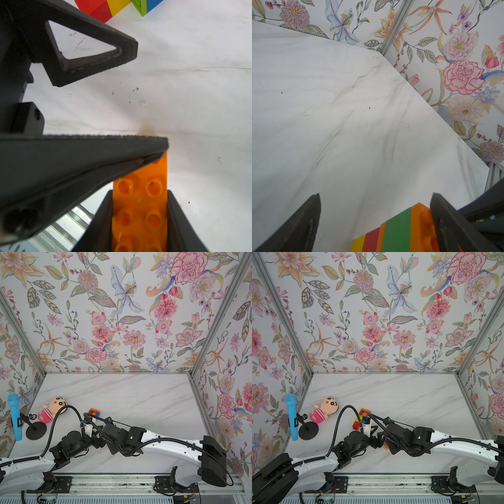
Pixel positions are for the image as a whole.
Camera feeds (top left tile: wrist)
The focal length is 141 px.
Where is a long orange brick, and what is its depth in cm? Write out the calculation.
Pixel: (140, 209)
Endpoints: (113, 202), (167, 202)
Size in the image = 167 - 113 = 54 px
True size: about 2.9 cm
Distance = focal length * true size / size in the image = 141 * 2.9 / 54 = 7.6 cm
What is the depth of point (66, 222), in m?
0.221
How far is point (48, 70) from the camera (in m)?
0.107
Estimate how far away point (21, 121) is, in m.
0.081
